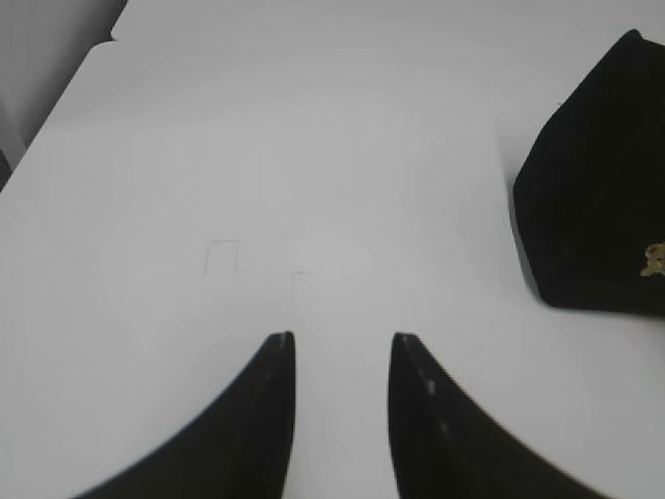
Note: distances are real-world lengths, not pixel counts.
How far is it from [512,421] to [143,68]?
0.587 m

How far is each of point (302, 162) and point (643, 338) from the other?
342 mm

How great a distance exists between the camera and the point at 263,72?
663mm

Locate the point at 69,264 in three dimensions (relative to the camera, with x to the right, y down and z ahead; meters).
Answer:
(-0.225, 0.027, 0.441)

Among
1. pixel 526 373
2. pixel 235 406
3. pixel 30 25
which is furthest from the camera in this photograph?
pixel 30 25

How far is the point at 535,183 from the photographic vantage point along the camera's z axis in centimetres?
46.6

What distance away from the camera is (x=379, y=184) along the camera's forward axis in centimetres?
51.6

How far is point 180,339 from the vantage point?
392 mm

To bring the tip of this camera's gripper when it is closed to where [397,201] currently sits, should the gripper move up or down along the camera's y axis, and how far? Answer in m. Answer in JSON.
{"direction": "up", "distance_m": 0.066}

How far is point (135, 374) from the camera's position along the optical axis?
1.218 feet

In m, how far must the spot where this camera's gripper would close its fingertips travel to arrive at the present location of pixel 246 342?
0.283

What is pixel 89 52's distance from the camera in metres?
0.693

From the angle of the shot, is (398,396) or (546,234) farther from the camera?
(546,234)

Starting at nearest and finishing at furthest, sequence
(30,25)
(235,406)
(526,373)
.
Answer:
(235,406)
(526,373)
(30,25)

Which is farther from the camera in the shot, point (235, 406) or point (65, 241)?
point (65, 241)

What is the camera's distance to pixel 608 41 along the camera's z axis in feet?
2.381

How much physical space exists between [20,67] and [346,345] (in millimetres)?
455

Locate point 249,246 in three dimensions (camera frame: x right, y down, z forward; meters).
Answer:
(-0.074, 0.013, 0.456)

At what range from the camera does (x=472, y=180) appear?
1.709 feet

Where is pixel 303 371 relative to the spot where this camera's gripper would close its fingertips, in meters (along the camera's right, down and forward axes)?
(-0.024, 0.066, 0.253)

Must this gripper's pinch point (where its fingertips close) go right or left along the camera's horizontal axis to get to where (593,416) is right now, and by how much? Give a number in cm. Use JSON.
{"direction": "right", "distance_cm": 17.6}

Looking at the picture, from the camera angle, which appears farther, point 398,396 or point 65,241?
point 65,241

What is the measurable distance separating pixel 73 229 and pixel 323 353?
262 millimetres

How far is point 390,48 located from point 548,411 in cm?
52.4

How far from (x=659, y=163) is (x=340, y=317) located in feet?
0.825

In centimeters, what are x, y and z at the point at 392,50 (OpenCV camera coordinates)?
(8.2, -25.1, 70.6)

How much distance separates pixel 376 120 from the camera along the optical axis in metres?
0.592
